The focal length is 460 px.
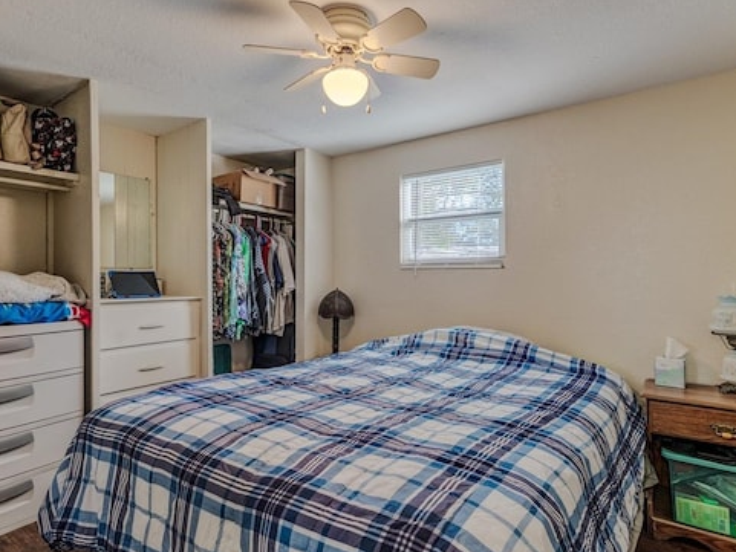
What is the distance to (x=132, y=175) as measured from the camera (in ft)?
10.9

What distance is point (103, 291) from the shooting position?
3039 millimetres

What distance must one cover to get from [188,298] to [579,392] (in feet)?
7.83

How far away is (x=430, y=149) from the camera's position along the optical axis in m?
3.43

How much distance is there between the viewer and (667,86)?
251 cm

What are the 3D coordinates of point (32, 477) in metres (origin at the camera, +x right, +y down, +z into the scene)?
(-1.68, 1.01, 2.29)

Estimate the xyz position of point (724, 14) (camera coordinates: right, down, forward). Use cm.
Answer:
(141, -103, 184)

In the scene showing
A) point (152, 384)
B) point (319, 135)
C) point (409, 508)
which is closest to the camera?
point (409, 508)

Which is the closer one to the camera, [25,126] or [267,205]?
[25,126]

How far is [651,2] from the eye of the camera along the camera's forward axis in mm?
1751

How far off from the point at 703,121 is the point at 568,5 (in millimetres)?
1191

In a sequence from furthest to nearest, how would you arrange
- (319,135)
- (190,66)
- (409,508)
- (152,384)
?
(319,135), (152,384), (190,66), (409,508)

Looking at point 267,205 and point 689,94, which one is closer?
point 689,94

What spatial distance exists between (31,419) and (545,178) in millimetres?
3179

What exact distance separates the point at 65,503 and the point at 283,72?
2119 millimetres

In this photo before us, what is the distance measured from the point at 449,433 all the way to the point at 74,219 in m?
2.41

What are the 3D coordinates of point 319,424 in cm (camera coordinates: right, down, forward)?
(-17, 50, 155)

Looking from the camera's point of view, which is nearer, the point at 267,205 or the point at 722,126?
the point at 722,126

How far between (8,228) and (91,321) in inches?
31.2

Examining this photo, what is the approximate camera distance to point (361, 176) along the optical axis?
12.5ft

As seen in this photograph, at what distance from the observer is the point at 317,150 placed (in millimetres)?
3817

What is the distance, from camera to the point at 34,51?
84.8 inches

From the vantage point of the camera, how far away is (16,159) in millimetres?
2407
